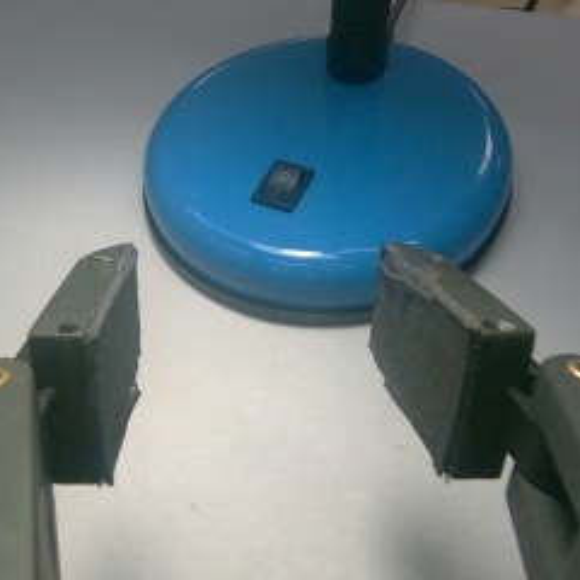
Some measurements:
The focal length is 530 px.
the small black switch camera depth (cm):
18
